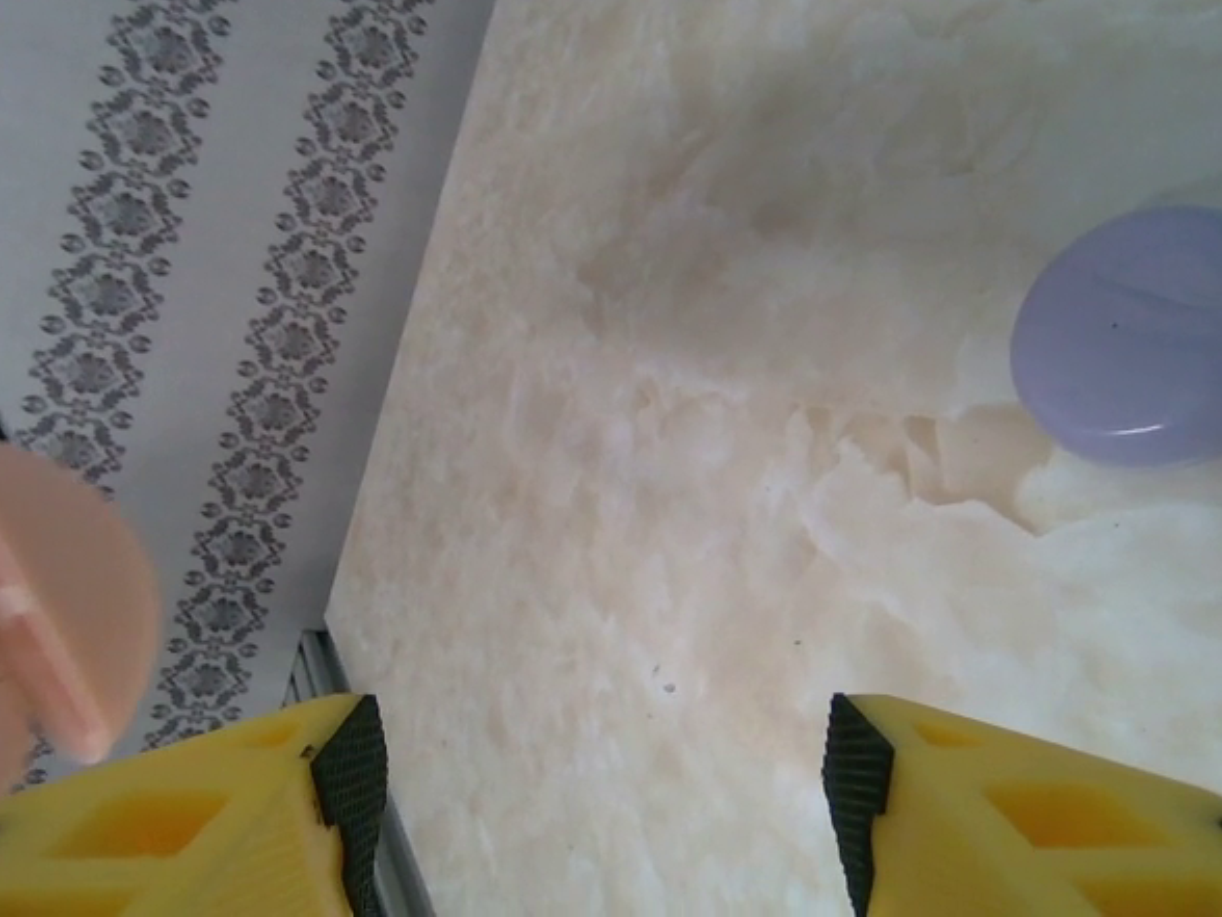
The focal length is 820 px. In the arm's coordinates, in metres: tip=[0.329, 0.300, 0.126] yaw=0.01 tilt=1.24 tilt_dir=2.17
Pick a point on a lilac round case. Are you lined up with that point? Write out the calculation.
Lilac round case: pixel (1139, 333)
Spot straight below the gripper: (1141, 764)
Error right in the picture ≈ 0.031 m
Error up in the picture ≈ 0.069 m
Picture right, in the arm's axes = (cos(yaw), sin(yaw)) = (cos(0.01), sin(0.01)) = (1.000, 0.010)
Picture up, in the arm's axes = (-sin(yaw), cos(yaw)) = (-0.010, 1.000)
Move = error right · picture right + error up · picture up = 0.031 · (1.000, 0.010) + 0.069 · (-0.010, 1.000) = (0.030, 0.069) m
Goal = tip + move = (0.329, 0.300) + (0.030, 0.069) = (0.359, 0.369) m
Length of the move = √(0.030² + 0.069²) = 0.075 m
Lined up (within 0.02 m)? 0.075 ≥ 0.02, so no
